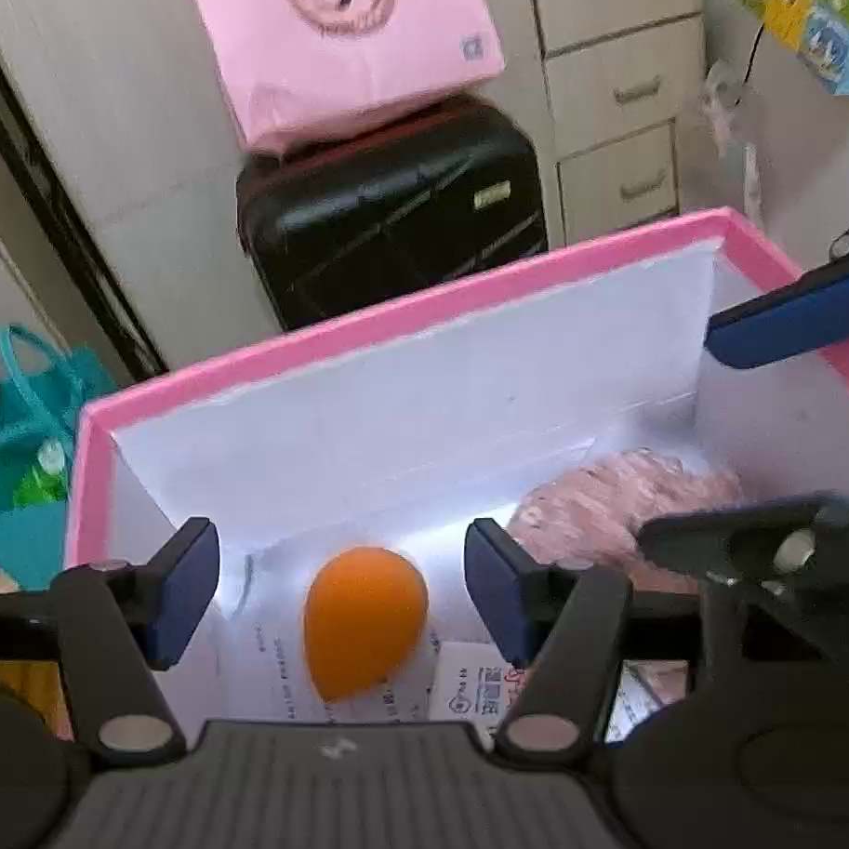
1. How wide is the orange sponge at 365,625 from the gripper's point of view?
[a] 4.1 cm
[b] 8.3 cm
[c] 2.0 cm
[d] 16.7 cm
[a] 4.1 cm
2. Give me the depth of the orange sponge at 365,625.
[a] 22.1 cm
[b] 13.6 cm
[a] 22.1 cm
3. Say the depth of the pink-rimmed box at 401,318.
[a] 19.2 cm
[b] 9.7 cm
[a] 19.2 cm
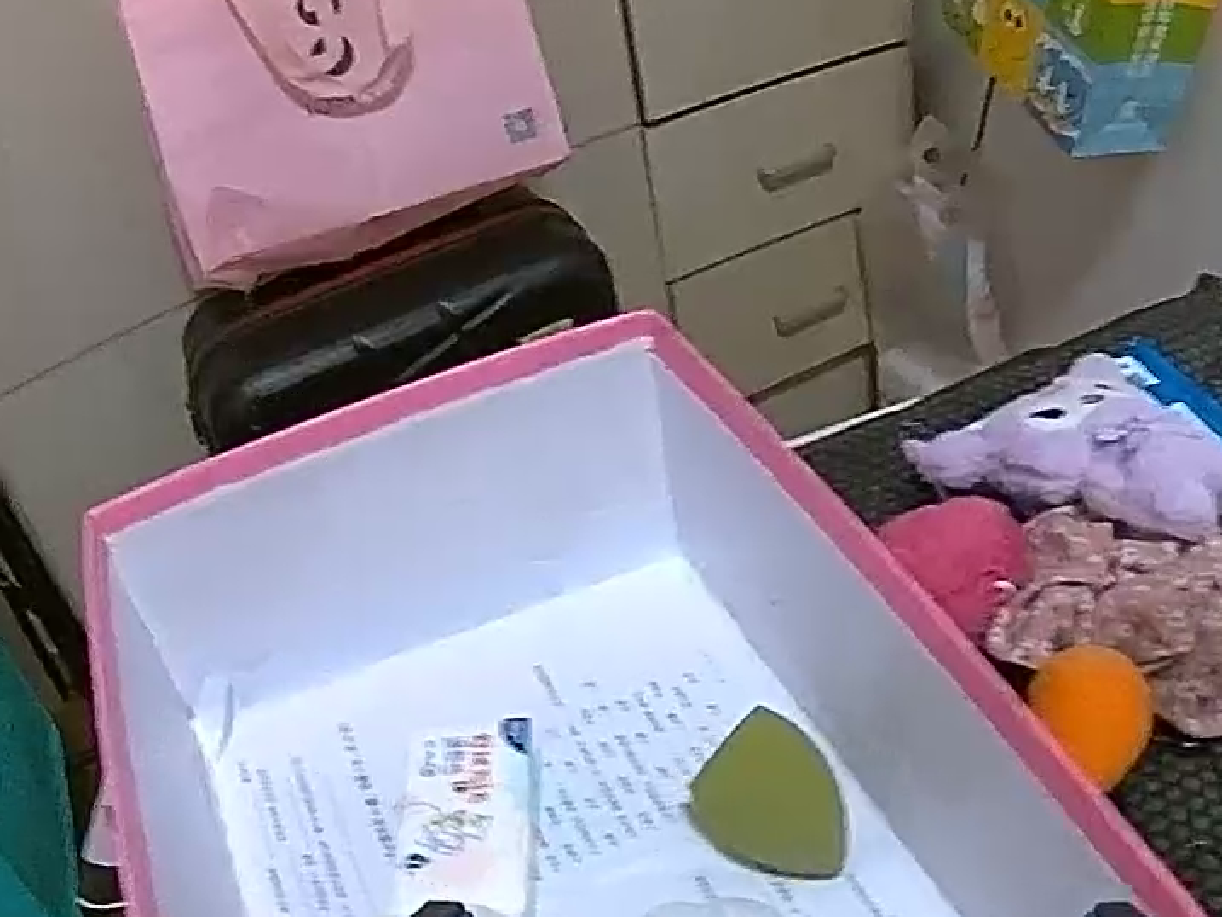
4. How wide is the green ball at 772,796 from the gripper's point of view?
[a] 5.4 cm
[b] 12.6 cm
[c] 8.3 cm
[a] 5.4 cm
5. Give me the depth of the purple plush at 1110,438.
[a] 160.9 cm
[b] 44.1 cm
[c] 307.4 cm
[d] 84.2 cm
[b] 44.1 cm
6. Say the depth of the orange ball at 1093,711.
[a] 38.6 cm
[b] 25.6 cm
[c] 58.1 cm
[a] 38.6 cm
